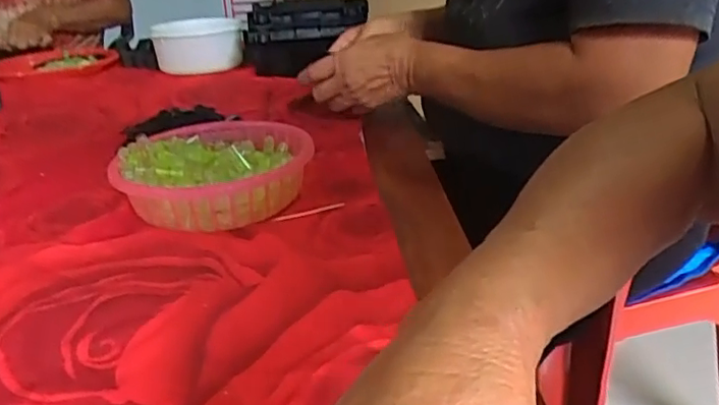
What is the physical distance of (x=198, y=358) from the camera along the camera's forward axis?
13.84 inches

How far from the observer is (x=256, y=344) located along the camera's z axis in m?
0.368

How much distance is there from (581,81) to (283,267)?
29.2 cm

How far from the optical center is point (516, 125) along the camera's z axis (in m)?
0.590

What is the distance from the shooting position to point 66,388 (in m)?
0.343

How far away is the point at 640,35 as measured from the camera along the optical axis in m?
0.491

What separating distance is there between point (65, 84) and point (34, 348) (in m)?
0.707

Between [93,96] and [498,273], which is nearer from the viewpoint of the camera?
[498,273]

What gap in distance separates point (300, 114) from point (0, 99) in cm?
44.6

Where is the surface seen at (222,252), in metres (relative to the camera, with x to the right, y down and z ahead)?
(-0.101, 0.037, 0.469)

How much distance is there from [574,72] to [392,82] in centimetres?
21.9

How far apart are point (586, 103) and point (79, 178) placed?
0.478 m

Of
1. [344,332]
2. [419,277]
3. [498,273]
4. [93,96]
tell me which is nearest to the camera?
[498,273]

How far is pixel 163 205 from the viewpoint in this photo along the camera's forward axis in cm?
48.6

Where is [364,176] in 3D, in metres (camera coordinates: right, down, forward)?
(0.004, -0.025, 0.599)

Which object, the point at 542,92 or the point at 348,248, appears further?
the point at 542,92

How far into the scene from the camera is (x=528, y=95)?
1.839 feet

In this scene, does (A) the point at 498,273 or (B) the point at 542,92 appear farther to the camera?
(B) the point at 542,92

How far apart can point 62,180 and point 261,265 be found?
28.5cm

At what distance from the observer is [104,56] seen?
110.4 cm

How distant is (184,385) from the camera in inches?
13.10

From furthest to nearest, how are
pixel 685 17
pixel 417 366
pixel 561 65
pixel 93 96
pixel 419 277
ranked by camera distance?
pixel 93 96
pixel 561 65
pixel 685 17
pixel 419 277
pixel 417 366

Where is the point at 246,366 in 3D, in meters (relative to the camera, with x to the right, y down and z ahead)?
(-0.063, 0.092, 0.353)
